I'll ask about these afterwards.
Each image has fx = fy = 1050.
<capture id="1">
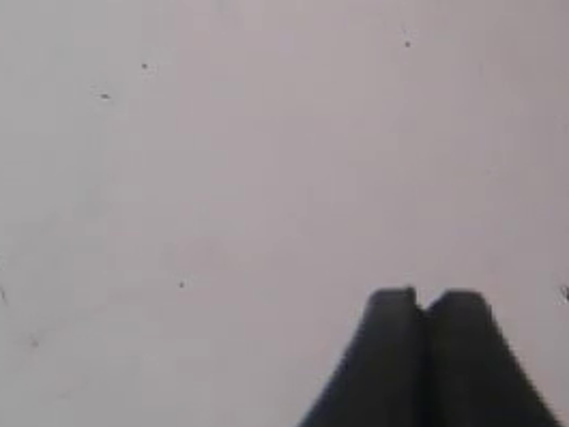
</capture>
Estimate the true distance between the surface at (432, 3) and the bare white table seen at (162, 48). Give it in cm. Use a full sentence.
The direct distance between the surface at (432, 3) and the bare white table seen at (162, 48) works out to 8 cm.
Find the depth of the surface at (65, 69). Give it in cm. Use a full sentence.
The surface at (65, 69) lies at roughly 32 cm from the camera.
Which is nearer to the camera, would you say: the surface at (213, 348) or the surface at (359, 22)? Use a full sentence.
Out of the surface at (213, 348) and the surface at (359, 22), closest to the camera is the surface at (213, 348).
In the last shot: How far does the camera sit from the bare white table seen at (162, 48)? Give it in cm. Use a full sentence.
The bare white table seen at (162, 48) lies at roughly 32 cm from the camera.
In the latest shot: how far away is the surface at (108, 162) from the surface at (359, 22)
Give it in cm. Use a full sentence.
As the crow flies, the surface at (359, 22) to the surface at (108, 162) is 9 cm.
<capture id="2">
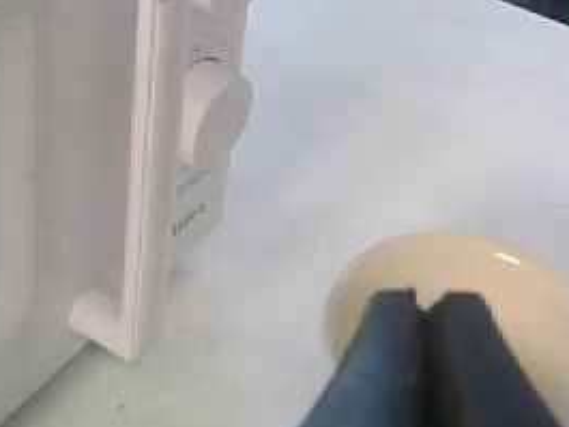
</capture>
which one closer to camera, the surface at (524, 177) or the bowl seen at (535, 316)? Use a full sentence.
Weighing the surface at (524, 177) against the bowl seen at (535, 316) for camera distance, the nearer is the bowl seen at (535, 316).
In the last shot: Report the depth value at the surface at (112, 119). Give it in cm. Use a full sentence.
The scene depth at the surface at (112, 119) is 39 cm.
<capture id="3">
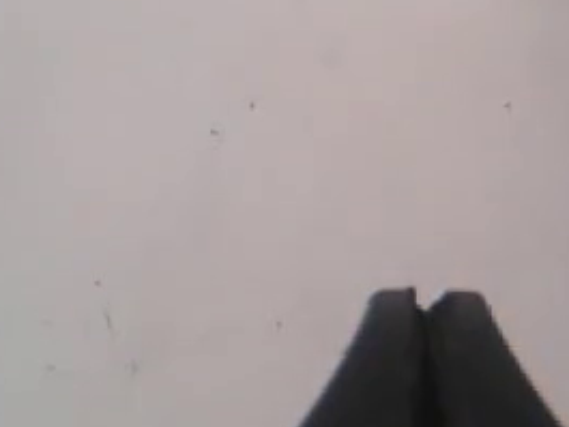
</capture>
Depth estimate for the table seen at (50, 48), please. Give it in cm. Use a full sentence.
In camera coordinates, the table seen at (50, 48) has a depth of 35 cm.
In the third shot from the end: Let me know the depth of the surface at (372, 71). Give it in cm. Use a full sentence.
The image puts the surface at (372, 71) at a depth of 31 cm.
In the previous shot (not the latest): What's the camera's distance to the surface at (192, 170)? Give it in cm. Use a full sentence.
The range from the camera to the surface at (192, 170) is 47 cm.
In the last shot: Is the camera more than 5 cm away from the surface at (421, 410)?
yep
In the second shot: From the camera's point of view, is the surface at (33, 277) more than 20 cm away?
yep
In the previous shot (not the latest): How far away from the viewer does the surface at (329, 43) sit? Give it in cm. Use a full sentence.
The camera sees the surface at (329, 43) at a depth of 72 cm.
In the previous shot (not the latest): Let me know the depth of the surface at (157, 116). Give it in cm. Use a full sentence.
Looking through the camera, the surface at (157, 116) is about 37 cm away.
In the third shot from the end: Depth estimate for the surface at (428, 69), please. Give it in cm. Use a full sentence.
The surface at (428, 69) is at a depth of 30 cm.
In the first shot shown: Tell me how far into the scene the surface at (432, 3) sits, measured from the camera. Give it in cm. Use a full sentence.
From where the picture was taken, the surface at (432, 3) is about 32 cm away.
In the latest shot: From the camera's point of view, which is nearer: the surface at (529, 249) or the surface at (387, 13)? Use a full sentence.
The nearer to the camera, of the surface at (529, 249) and the surface at (387, 13), is the surface at (529, 249).
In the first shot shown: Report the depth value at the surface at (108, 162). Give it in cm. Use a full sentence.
The depth of the surface at (108, 162) is 30 cm.
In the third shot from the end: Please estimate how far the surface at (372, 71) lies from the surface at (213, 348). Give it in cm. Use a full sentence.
Measured point to point, the surface at (372, 71) and the surface at (213, 348) are 10 cm apart.
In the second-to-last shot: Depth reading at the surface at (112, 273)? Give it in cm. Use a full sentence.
Along the camera's viewing axis, the surface at (112, 273) is 44 cm out.
